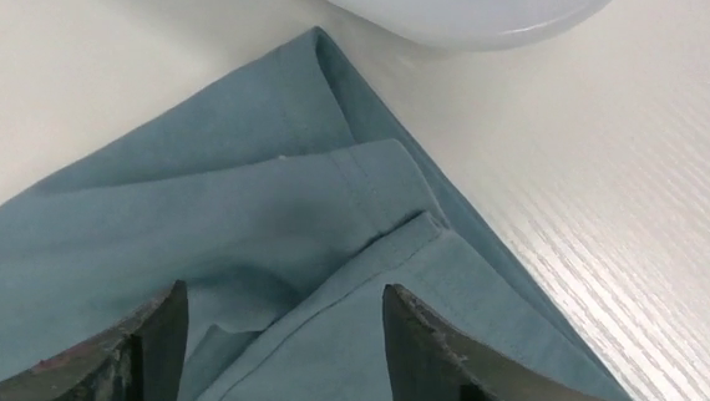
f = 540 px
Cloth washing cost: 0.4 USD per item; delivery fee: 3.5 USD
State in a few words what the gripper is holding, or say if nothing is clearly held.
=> Nothing clearly held
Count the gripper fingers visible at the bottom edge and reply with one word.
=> Two
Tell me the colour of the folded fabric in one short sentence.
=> The fabric is a greyish blue-green.
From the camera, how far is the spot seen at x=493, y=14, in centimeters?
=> roughly 12.2 centimetres
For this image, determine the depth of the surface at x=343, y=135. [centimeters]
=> roughly 22.2 centimetres
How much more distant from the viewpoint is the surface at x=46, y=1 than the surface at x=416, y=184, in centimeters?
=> roughly 7.9 centimetres
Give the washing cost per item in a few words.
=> 0.4 USD per item
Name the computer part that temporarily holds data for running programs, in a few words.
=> RAM (random-access memory)
